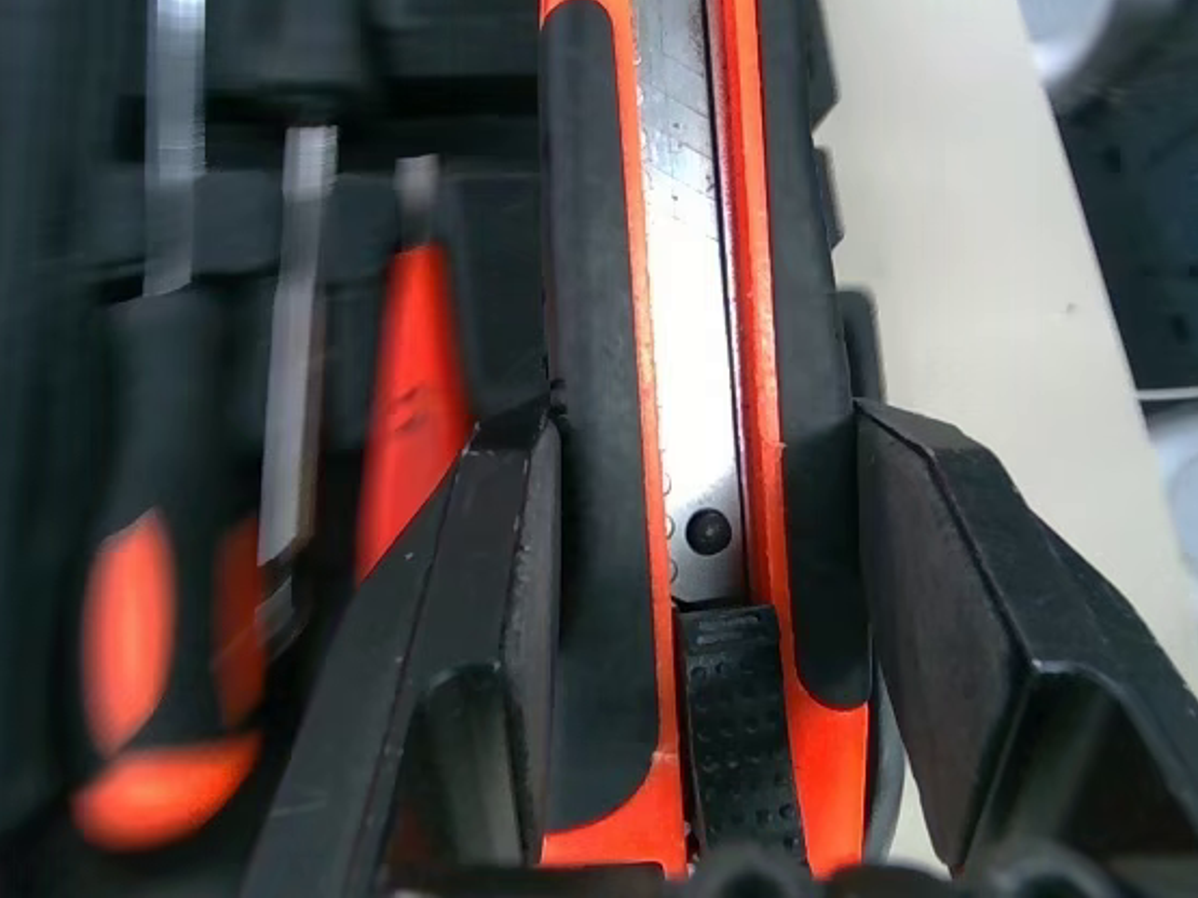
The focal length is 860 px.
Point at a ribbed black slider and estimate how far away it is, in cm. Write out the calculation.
Location: (732, 724)
Edge pixels: (684, 738), (785, 732)
Apparent size = √((785 - 684)² + (738 - 732)²) = 101 px
Real size ≈ 1.1 cm
Depth = focal length · real size / apparent size = 860 · 1.1 / 101 = 9.4 cm
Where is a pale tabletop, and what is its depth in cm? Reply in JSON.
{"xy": [961, 227], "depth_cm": 18.9}
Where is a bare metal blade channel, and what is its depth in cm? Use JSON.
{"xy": [672, 184], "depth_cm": 11.4}
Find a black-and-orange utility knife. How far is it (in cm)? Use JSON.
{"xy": [693, 294], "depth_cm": 11.0}
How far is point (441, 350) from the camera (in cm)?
14.7
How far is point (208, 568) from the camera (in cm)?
13.2
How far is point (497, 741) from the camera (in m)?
0.063
